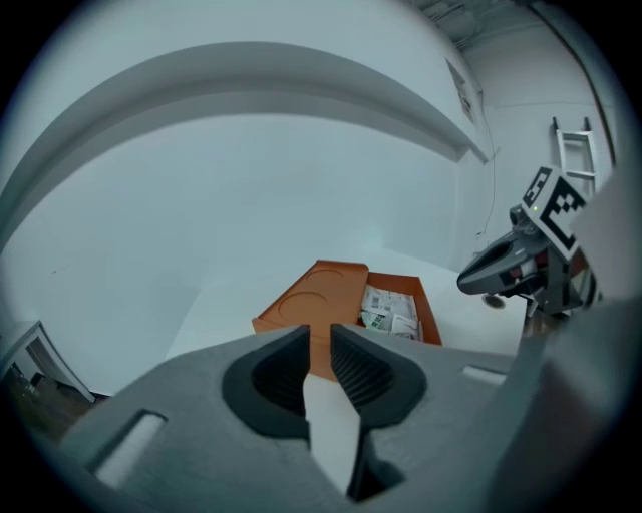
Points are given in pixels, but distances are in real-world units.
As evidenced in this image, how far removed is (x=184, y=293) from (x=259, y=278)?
282mm

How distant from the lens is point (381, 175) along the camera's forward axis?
59.9cm

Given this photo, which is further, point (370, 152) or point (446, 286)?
point (370, 152)

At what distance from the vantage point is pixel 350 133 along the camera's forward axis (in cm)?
49.3

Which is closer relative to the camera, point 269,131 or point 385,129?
point 269,131

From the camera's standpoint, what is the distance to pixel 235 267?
0.48m

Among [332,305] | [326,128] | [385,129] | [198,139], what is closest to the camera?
[332,305]

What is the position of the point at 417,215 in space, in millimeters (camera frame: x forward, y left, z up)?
(758, -547, 224)

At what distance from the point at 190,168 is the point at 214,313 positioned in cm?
43.1

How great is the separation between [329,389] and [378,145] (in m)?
0.81

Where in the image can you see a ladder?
(574, 161)

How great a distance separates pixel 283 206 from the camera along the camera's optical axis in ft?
1.60

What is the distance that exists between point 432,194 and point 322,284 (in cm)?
93.8

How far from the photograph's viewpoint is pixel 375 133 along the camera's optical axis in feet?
1.74

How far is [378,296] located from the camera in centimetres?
32.7

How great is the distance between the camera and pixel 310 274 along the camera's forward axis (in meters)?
0.35

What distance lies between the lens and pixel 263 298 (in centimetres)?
40.7

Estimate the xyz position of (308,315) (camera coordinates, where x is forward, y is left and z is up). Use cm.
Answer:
(22.9, 2.0, -9.5)
